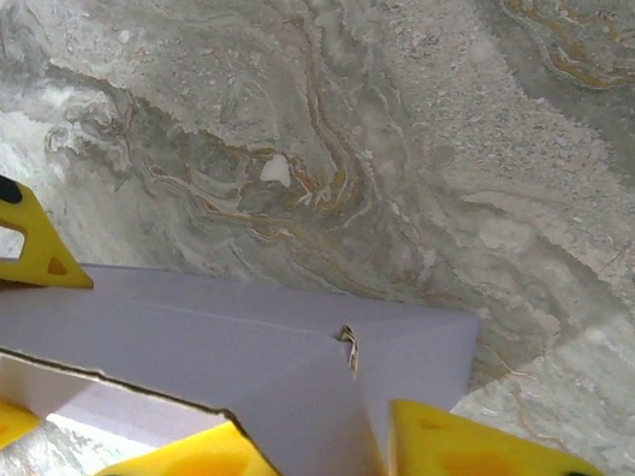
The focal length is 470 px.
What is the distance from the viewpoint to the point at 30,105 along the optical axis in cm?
40.2

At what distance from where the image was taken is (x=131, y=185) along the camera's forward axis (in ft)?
1.096

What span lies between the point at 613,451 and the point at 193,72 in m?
0.315

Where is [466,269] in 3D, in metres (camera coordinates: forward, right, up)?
(0.221, 0.071, -0.015)

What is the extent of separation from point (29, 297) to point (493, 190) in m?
0.189

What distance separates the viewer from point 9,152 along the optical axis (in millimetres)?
408

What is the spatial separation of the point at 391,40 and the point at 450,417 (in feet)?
0.728

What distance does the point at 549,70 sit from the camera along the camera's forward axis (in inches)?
8.42

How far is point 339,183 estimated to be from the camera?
258 millimetres

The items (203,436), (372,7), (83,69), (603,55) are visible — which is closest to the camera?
(203,436)

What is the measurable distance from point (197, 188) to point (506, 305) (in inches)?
7.83

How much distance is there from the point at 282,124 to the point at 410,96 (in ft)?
0.258

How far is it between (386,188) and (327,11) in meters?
0.114

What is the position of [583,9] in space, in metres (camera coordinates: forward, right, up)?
(0.210, 0.122, 0.105)

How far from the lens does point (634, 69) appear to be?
19.8cm

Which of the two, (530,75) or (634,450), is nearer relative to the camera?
(634,450)

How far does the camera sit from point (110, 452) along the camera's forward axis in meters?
0.315

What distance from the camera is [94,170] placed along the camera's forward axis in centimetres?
35.5

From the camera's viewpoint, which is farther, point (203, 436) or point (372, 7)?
point (372, 7)

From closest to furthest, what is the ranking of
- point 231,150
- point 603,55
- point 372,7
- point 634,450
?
point 634,450
point 603,55
point 372,7
point 231,150

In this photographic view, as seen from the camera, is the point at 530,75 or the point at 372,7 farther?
the point at 372,7

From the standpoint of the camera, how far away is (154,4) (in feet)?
1.131

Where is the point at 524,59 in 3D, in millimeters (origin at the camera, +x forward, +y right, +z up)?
(220, 99, 85)
